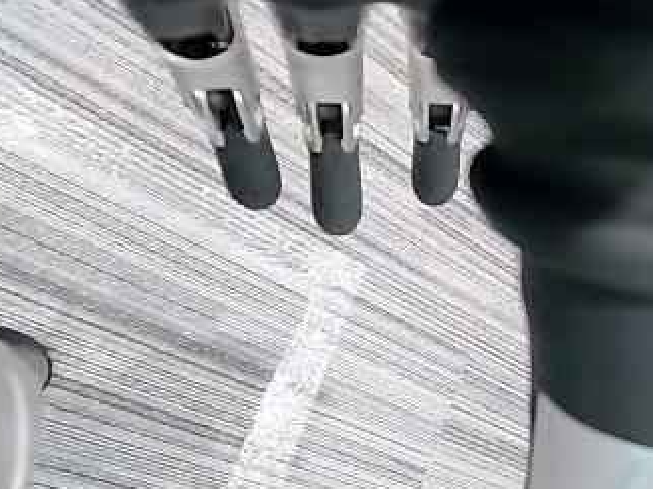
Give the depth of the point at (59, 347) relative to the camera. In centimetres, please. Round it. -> 55
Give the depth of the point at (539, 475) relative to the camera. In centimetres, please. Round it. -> 8
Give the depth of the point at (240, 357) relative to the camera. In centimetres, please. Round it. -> 61
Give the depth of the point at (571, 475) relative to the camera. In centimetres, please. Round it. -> 7
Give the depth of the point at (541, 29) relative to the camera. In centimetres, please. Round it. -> 5
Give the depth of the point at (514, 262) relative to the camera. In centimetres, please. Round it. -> 75
